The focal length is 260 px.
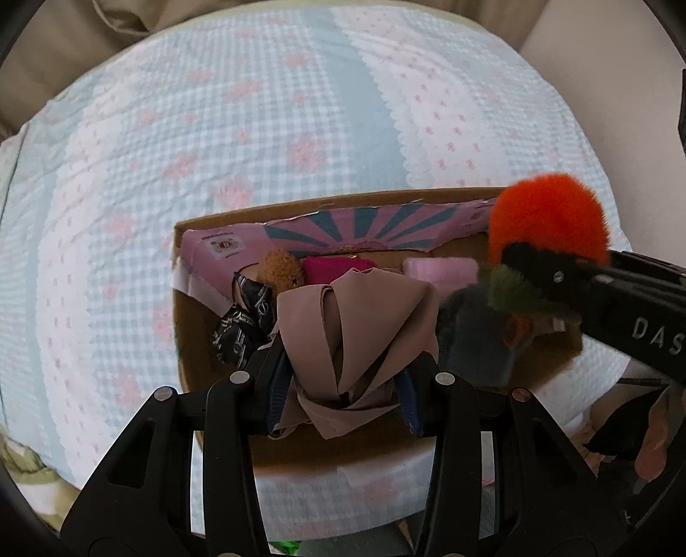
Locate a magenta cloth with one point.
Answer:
(335,268)

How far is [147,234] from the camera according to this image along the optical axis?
0.264 metres

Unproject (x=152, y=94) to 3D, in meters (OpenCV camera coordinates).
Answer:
(-0.351, -0.317, 0.314)

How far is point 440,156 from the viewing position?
0.334 metres

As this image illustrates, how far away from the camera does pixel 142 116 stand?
0.302 meters

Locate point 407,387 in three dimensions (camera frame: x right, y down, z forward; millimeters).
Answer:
(22, 41, 81)

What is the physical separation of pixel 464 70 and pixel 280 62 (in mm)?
369

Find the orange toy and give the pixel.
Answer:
(549, 214)

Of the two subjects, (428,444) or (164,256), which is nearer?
(428,444)

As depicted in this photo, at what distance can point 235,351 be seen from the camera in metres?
0.191

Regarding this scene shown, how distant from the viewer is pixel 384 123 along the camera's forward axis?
335mm

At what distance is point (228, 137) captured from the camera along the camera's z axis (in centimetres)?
30.5

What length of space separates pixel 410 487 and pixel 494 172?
45.0 cm

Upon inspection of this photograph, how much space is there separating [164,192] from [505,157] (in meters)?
0.513

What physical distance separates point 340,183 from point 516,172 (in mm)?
298

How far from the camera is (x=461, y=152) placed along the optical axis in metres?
0.340

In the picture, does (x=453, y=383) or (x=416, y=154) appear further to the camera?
(x=416, y=154)

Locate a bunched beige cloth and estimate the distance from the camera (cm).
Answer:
(356, 326), 9.1 cm

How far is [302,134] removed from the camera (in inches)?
12.44

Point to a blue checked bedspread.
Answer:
(215, 129)

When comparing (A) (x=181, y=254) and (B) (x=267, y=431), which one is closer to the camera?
(B) (x=267, y=431)

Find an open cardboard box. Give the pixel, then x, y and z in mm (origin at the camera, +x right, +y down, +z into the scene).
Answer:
(240,214), at (-69, -35, 170)

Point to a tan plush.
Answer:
(281, 268)
